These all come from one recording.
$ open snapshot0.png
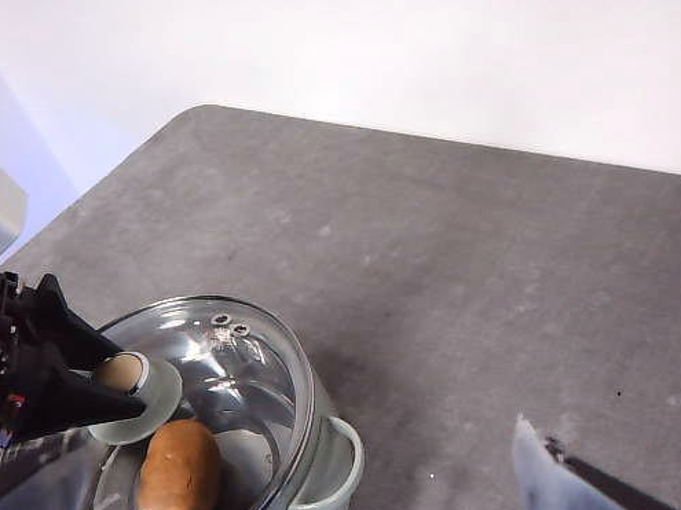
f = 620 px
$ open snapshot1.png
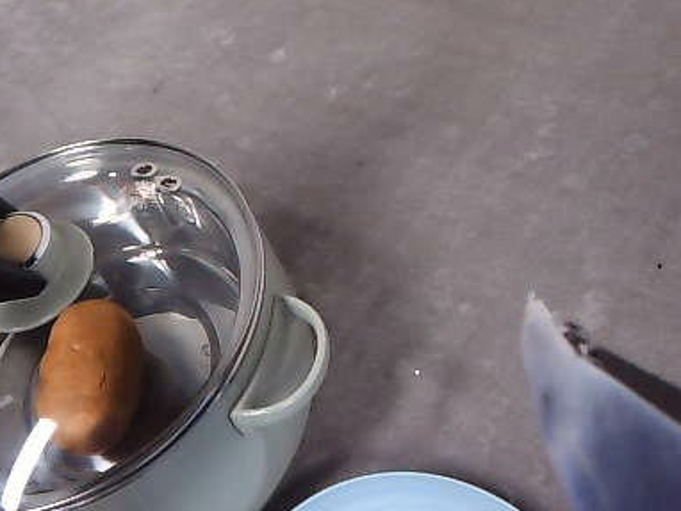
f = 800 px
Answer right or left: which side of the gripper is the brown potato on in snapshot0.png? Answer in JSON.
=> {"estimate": "left"}
